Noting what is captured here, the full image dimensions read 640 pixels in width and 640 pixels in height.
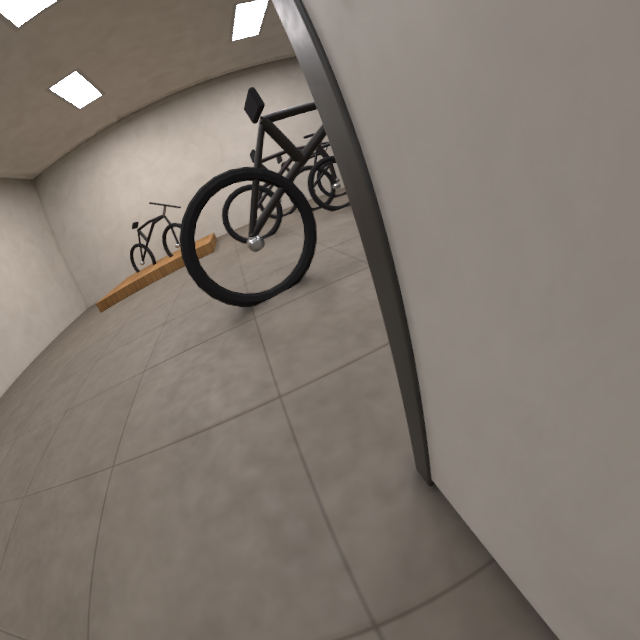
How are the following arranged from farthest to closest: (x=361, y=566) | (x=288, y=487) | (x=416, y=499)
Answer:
1. (x=288, y=487)
2. (x=416, y=499)
3. (x=361, y=566)

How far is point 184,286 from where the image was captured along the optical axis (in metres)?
2.555

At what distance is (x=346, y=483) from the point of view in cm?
49.0

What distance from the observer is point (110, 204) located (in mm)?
4814

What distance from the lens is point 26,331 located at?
3.123 meters

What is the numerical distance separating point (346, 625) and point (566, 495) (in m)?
0.366

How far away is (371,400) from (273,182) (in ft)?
3.628

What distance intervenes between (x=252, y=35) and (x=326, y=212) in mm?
3709

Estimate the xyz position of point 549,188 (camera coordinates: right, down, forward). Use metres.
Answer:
(0.088, -0.051, 0.083)

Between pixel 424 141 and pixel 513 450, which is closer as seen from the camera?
pixel 424 141

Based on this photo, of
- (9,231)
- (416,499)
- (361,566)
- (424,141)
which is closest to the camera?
(424,141)

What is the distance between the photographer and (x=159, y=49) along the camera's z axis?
8.609ft

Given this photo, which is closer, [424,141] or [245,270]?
[424,141]

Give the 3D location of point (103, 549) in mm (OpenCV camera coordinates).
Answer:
(-521, 552, 426)

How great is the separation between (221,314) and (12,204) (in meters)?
5.964

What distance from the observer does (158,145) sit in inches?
185.91

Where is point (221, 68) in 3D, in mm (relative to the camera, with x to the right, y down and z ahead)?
(-1956, -4995, 4194)

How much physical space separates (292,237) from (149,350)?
1713 millimetres

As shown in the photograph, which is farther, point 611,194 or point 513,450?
point 513,450

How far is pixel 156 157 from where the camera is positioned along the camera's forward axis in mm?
4807

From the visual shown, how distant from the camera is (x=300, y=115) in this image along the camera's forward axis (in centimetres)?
536.9

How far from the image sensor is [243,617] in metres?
0.291

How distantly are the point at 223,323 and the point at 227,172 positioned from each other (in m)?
0.711
